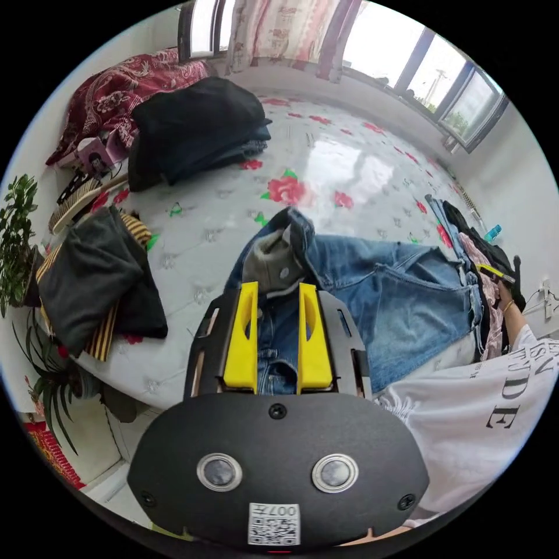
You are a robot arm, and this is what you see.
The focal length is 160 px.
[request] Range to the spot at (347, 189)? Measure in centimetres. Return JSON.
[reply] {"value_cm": 47.1}
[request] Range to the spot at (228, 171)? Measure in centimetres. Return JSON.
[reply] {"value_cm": 42.8}
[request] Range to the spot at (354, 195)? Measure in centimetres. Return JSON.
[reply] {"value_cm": 46.7}
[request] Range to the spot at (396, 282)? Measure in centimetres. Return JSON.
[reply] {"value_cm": 35.1}
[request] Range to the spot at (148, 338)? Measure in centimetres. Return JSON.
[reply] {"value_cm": 26.7}
